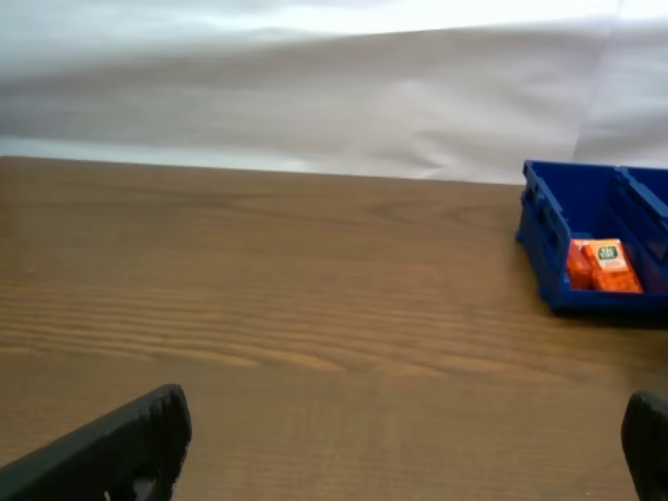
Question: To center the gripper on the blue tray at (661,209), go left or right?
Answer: Right

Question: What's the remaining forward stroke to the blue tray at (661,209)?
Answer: Approx. 30.2cm

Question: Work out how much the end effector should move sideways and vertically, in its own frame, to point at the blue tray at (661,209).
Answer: Right: 20.7cm / down: 6.5cm

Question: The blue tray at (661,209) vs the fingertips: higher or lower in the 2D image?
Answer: Higher

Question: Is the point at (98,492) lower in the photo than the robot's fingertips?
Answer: Yes

